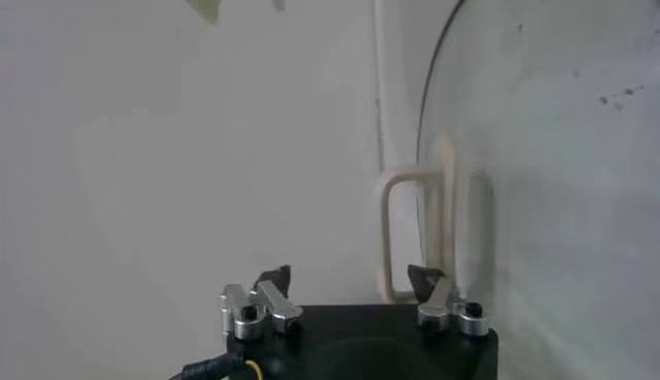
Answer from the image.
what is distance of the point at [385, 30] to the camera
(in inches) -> 18.6
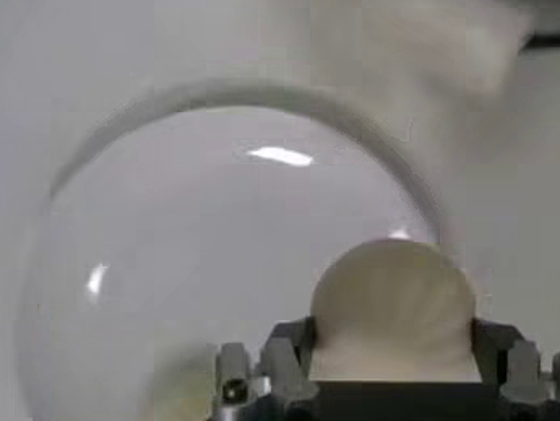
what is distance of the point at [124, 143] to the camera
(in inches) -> 17.4
